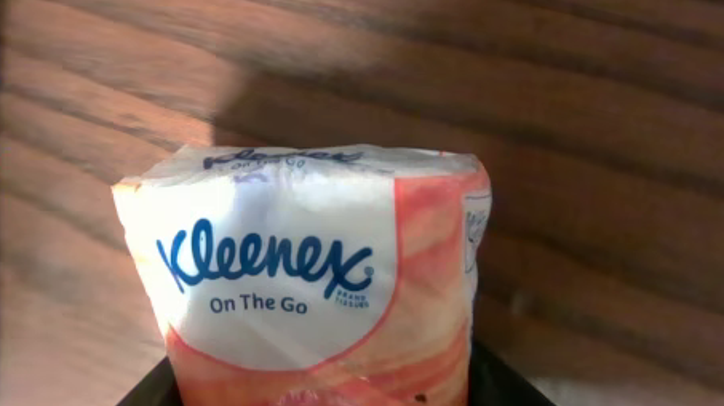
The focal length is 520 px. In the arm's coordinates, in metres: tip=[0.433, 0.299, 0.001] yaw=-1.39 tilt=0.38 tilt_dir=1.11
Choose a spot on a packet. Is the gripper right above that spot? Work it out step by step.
Packet: pixel (306, 246)
Where the gripper would land: (312, 380)
Error right in the picture ≈ 0.006 m
Error up in the picture ≈ 0.031 m
Picture right, in the arm's axes = (cos(yaw), sin(yaw)) = (cos(-1.39), sin(-1.39)) = (0.180, -0.984)
Picture up, in the arm's axes = (-sin(yaw), cos(yaw)) = (0.984, 0.180)
Move = error right * picture right + error up * picture up = 0.006 * (0.180, -0.984) + 0.031 * (0.984, 0.180) = (0.032, 0.000) m
Goal = tip + move = (0.433, 0.299) + (0.032, 0.000) = (0.465, 0.299) m
Length of the move = sqrt(0.032^2 + 0.000^2) = 0.032 m
Lined up (within 0.02 m)? 0.032 >= 0.02, so no
